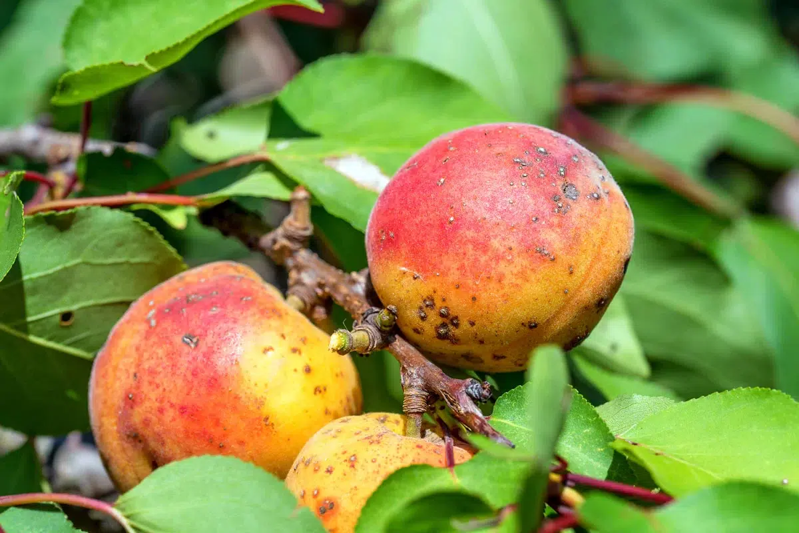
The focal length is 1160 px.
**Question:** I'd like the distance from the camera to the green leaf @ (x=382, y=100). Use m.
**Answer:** 0.215 metres

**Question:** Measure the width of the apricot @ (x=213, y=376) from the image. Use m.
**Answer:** 0.039 metres

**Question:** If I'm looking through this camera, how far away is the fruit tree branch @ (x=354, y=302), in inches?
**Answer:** 7.3 inches

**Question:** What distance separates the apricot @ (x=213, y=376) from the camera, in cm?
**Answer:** 17.1 centimetres

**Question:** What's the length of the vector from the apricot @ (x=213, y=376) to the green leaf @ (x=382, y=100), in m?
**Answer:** 0.068 metres

